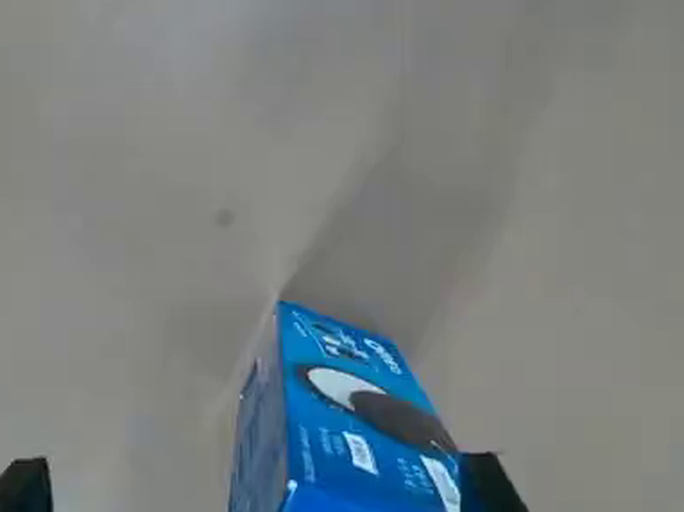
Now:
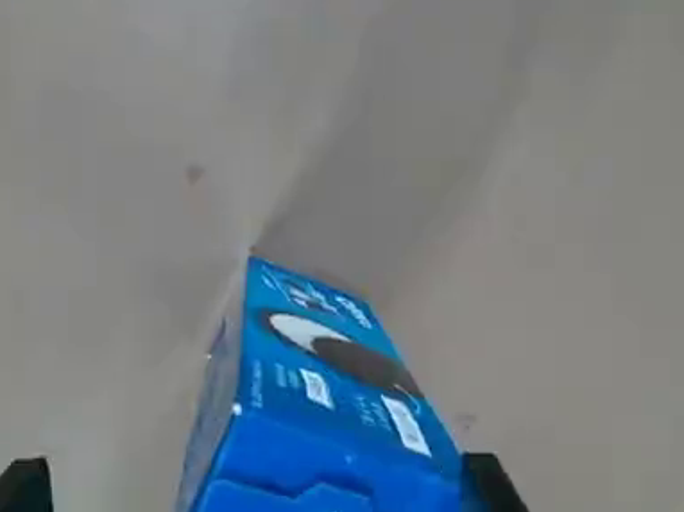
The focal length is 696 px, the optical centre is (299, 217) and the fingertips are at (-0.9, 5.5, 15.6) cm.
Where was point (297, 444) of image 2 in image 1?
out of view
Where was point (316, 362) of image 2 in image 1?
[355, 421]
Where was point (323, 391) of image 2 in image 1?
[367, 456]
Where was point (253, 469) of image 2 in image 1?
out of view
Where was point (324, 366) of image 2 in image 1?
[364, 424]
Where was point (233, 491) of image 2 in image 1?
out of view
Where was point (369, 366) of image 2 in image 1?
[407, 422]
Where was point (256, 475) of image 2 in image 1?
out of view
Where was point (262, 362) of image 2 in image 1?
[307, 427]
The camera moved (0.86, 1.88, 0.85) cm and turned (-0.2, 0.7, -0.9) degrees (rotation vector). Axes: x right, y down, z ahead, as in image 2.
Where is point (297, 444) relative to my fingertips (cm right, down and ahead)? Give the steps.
Same point in image 1: out of view, so can't triangulate
Estimated depth ≈ 14.8 cm
Right of the camera = (x − centre x) × depth ÷ focal length = (297 − 299) × 14.8 ÷ 696 = 0.0 cm
Down from the camera = (y − centre y) × depth ÷ focal length = (444 − 217) × 14.8 ÷ 696 = 4.8 cm
From the fingertips = (right, down, depth) − fingertips = (0.0, 4.8, 14.8) − (-0.9, 5.5, 15.6) = (0.9, -0.7, -0.8) cm
Between the fingers? yes
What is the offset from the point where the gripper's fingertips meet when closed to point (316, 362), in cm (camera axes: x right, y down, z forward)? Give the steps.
Same point in image 1: (355, 421)
Lens distortion: small
Without the rotation = (355, 421) rotated by (0.2, -0.7, 0.9) degrees = (343, 419)
Shift in y = 419 − 362 = 57 px
Pixels from centre = 419 − 217 = 202 px
Depth = (focal length × move down − pixels from centre × move ahead) ÷ shift = (696 × 1.88 − 202 × 0.85) ÷ 57 = (1308.48 − 171.7) ÷ 57 = 1136.78 ÷ 57 = 19.9 cm
Right of the camera = (x − centre x) × depth ÷ focal length = (316 − 299) × 19.9 ÷ 696 = 0.5 cm
Down from the camera = (y − centre y) × depth ÷ focal length = (362 − 217) × 19.9 ÷ 696 = 4.1 cm
From the fingertips = (right, down, depth) − fingertips = (0.5, 4.1, 19.9) − (-0.9, 5.5, 15.6) = (1.4, -1.4, 4.3) cm
Between the fingers? no
